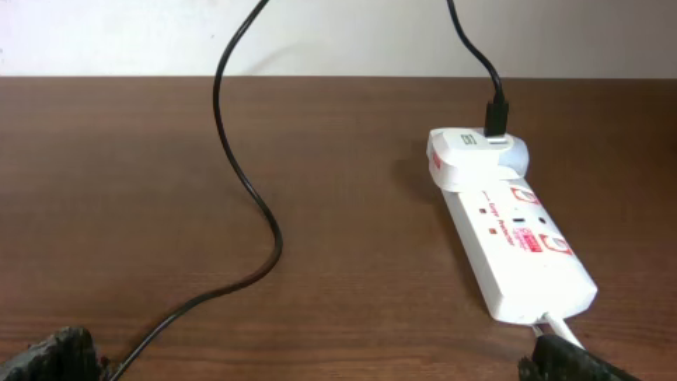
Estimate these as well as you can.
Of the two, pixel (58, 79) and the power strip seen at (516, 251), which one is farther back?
pixel (58, 79)
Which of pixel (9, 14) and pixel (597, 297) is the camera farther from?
pixel (9, 14)
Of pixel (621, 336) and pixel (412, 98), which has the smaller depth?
pixel (621, 336)
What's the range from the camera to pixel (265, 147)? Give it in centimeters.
43.8 cm
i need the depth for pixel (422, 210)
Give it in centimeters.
36.8 cm
